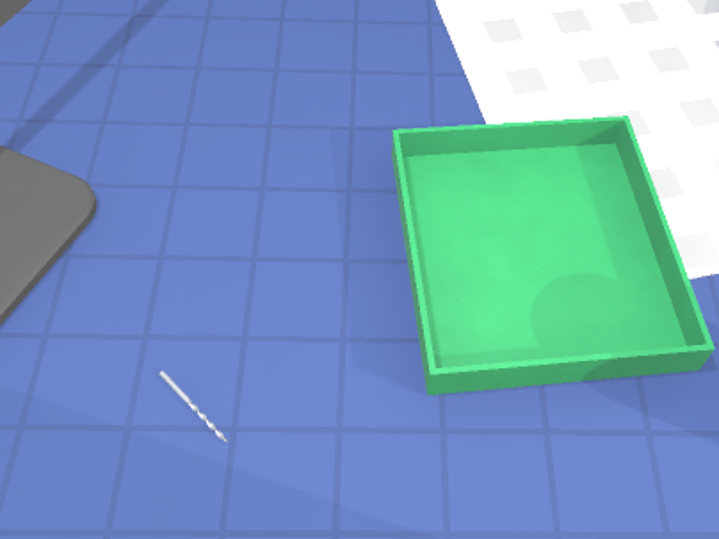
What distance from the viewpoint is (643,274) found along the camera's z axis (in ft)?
1.589

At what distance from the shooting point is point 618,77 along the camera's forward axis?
1.949 feet

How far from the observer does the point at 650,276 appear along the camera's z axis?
484 millimetres

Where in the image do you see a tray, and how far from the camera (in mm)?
[541,257], 493 mm

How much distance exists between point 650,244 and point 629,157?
6.7cm

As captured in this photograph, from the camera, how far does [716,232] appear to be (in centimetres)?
50.7

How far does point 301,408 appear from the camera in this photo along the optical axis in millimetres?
439

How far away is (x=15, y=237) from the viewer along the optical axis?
0.499 metres

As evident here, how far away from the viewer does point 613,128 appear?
53.8 centimetres

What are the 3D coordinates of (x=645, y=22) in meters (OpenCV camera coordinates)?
(0.232, -0.200, 0.631)

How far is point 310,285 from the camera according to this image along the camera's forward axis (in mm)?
488

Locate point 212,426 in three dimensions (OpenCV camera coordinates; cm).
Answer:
(-8.1, 8.7, 43.1)
